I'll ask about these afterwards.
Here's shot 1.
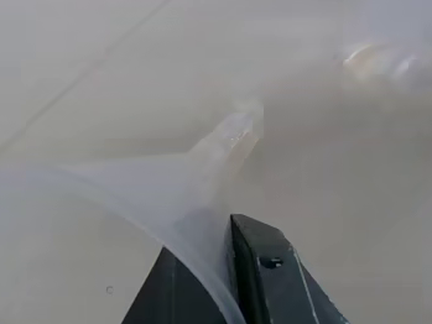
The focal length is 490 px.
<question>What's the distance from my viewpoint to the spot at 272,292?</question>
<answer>Around 6.6 cm.</answer>
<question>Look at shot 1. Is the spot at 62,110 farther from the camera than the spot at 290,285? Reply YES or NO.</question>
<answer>YES.</answer>
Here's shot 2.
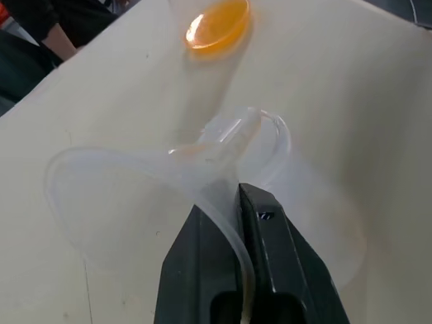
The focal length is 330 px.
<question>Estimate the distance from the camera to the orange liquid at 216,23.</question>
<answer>Around 45.1 cm.</answer>
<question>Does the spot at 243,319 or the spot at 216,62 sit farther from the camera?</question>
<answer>The spot at 216,62.</answer>
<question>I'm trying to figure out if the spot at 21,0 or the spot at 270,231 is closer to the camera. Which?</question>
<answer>The spot at 270,231.</answer>
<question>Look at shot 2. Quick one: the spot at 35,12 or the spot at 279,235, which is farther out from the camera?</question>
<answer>The spot at 35,12.</answer>
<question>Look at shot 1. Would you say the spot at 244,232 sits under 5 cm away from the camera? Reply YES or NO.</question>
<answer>NO.</answer>
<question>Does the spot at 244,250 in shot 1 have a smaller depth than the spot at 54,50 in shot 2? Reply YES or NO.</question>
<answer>YES.</answer>
